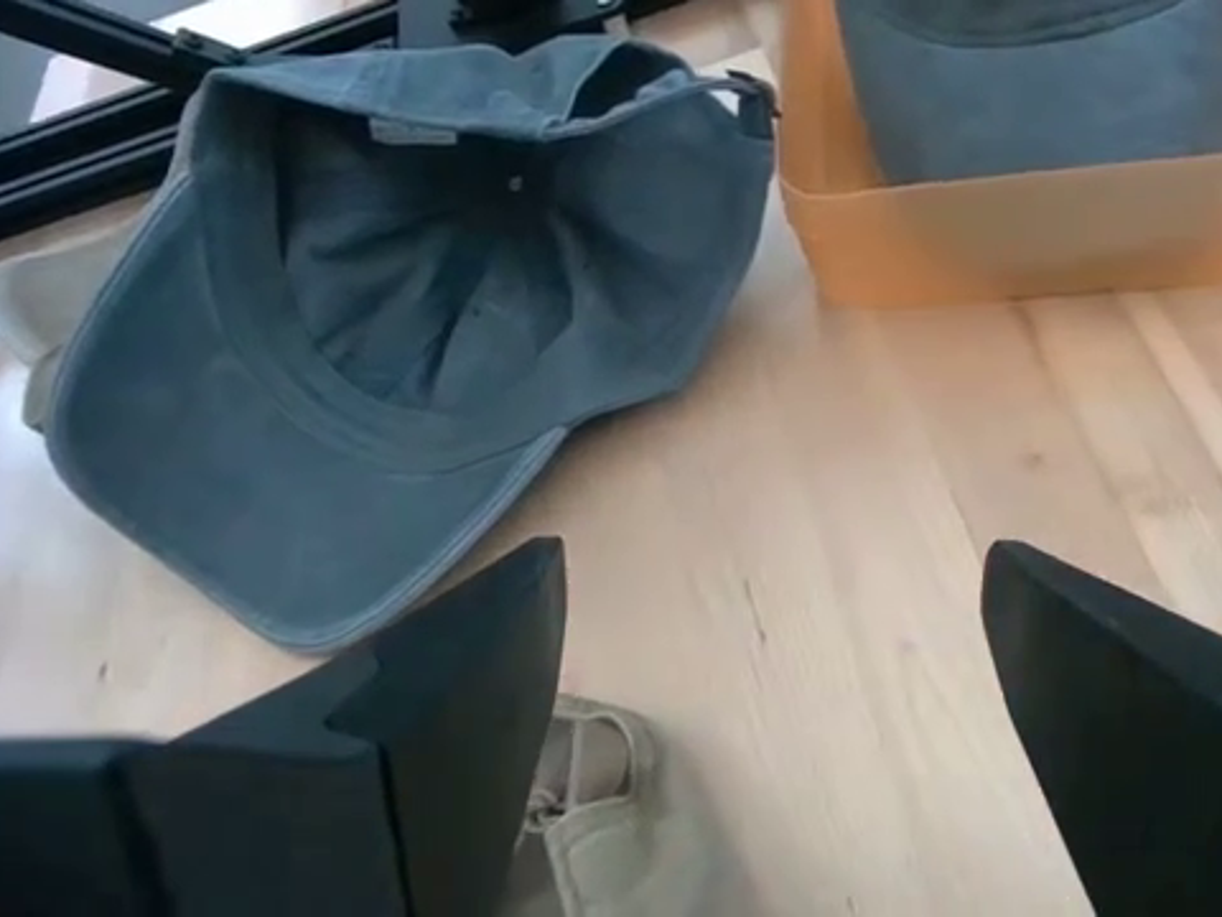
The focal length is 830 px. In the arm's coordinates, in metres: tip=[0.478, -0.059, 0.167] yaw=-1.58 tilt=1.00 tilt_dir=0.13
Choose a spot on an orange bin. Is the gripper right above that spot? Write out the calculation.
Orange bin: at (1192, 220)
Going straight down, the gripper lands at: (848, 837)
Offset right in the image ≈ 0.132 m
Offset up in the image ≈ 0.170 m
Image right, in the arm's axes = (cos(yaw), sin(yaw)) = (cos(-1.58), sin(-1.58)) = (-0.009, -1.000)
Image up, in the arm's axes = (-sin(yaw), cos(yaw)) = (1.000, -0.009)
Move = offset right · image right + offset up · image up = 0.132 · (-0.009, -1.000) + 0.170 · (1.000, -0.009) = (0.169, -0.134) m
Target = tip + move = (0.478, -0.059) + (0.169, -0.134) = (0.647, -0.193) m
Length of the move = √(0.169² + (-0.134)²) = 0.216 m
Lined up (within 0.02 m)? 0.216 ≥ 0.02, so no
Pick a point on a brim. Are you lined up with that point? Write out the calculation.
Brim: at (309, 531)
Going straight down, the gripper lands at: (848, 837)
Offset right in the image ≈ -0.192 m
Offset up in the image ≈ 0.112 m
Image right, in the arm's axes = (cos(yaw), sin(yaw)) = (cos(-1.58), sin(-1.58)) = (-0.009, -1.000)
Image up, in the arm's axes = (-sin(yaw), cos(yaw)) = (1.000, -0.009)
Move = offset right · image right + offset up · image up = -0.192 · (-0.009, -1.000) + 0.112 · (1.000, -0.009) = (0.114, 0.191) m
Target = tip + move = (0.478, -0.059) + (0.114, 0.191) = (0.592, 0.132) m
Length of the move = √(0.114² + 0.191²) = 0.222 m
Lined up (within 0.02 m)? 0.222 ≥ 0.02, so no
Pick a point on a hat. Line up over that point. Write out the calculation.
Hat: at (428, 271)
Going straight down, the gripper lands at: (848, 837)
Offset right in the image ≈ -0.151 m
Offset up in the image ≈ 0.219 m
Image right, in the arm's axes = (cos(yaw), sin(yaw)) = (cos(-1.58), sin(-1.58)) = (-0.009, -1.000)
Image up, in the arm's axes = (-sin(yaw), cos(yaw)) = (1.000, -0.009)
Move = offset right · image right + offset up · image up = -0.151 · (-0.009, -1.000) + 0.219 · (1.000, -0.009) = (0.220, 0.149) m
Target = tip + move = (0.478, -0.059) + (0.220, 0.149) = (0.698, 0.090) m
Length of the move = √(0.220² + 0.149²) = 0.266 m
Lined up to begin with (within 0.02 m)? 0.266 ≥ 0.02, so no
